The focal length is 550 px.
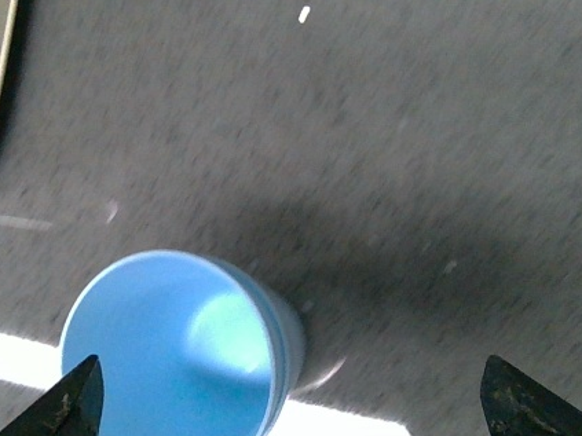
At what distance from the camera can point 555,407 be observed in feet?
0.284

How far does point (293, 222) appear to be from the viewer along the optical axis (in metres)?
0.283

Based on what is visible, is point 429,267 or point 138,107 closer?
point 429,267

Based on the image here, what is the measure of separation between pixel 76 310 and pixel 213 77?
172 mm

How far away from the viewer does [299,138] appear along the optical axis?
0.294 meters

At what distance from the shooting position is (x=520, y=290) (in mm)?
257

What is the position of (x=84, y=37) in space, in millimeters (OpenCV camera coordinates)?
(-120, -105, 313)

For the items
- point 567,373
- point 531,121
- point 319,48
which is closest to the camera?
point 567,373

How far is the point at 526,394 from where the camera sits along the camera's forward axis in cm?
9.0

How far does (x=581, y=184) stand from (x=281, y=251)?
141 mm

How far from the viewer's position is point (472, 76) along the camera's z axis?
0.281m

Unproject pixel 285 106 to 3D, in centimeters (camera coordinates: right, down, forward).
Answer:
(-0.4, -6.0, 29.8)

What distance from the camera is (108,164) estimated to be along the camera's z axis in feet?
0.974

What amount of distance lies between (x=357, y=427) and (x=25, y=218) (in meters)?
0.211

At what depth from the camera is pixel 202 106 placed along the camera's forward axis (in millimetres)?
302

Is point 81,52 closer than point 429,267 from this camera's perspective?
No

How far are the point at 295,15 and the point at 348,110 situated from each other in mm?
63

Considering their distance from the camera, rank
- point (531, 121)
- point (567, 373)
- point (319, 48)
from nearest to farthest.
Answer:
point (567, 373)
point (531, 121)
point (319, 48)

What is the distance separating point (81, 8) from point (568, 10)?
0.258 meters

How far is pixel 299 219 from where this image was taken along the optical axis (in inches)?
11.13

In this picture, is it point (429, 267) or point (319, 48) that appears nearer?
point (429, 267)

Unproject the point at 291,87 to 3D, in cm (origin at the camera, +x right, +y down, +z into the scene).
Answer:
(-0.1, -7.0, 30.0)

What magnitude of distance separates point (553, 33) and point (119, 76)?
224 millimetres
